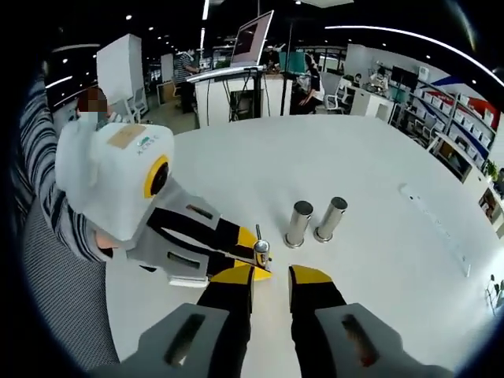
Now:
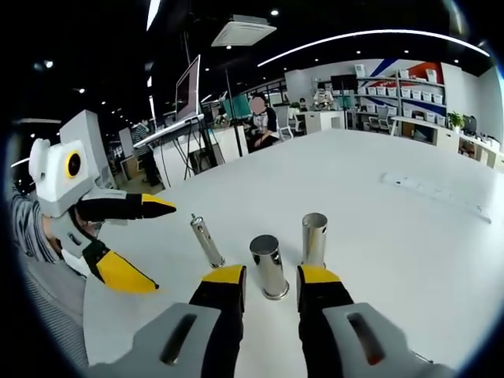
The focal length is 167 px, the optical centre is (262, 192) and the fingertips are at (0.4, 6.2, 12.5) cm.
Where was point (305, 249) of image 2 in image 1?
[324, 218]
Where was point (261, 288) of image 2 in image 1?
[284, 235]
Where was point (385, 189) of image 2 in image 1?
[398, 200]
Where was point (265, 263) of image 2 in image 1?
[300, 221]
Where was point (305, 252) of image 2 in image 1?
[324, 221]
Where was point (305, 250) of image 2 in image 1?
[324, 219]
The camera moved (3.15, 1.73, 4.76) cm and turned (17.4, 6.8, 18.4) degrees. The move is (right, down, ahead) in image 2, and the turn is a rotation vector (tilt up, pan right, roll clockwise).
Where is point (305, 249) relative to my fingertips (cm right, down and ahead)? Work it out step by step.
Match in image 1: (324, 218)
Lens distortion: too large to triangulate
Depth ≈ 13.1 cm
Right of the camera ≈ 3.6 cm
Down from the camera ≈ 4.7 cm
From the fingertips = (right, down, depth) − fingertips = (3.6, 4.7, 13.1) − (0.4, 6.2, 12.5) = (3.2, -1.5, 0.6) cm
If I closed now, would that point be between the fingertips? maybe
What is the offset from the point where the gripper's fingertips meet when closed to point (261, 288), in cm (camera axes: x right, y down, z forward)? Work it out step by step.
Match in image 1: (284, 235)
Lens distortion: noticeable, but triangulation still works here
Corrected for the turn = (284, 235) rotated by (-17.4, -6.8, -18.4) degrees = (288, 286)
Shift in x = 288 − 261 = 27 px
Pixels from centre = 288 − 262 = 26 px
Depth = (focal length × move right − pixels from centre × move ahead) ÷ shift = (167 × 3.15 − 26 × 4.76) ÷ 27 = (526.05 − 123.76) ÷ 27 = 402.29 ÷ 27 = 14.9 cm
Right of the camera ≈ 0.0 cm
Down from the camera ≈ 9.7 cm
From the fingertips = (right, down, depth) − fingertips = (0.0, 9.7, 14.9) − (0.4, 6.2, 12.5) = (-0.4, 3.5, 2.4) cm
If I closed now, would that point be between the fingertips? no
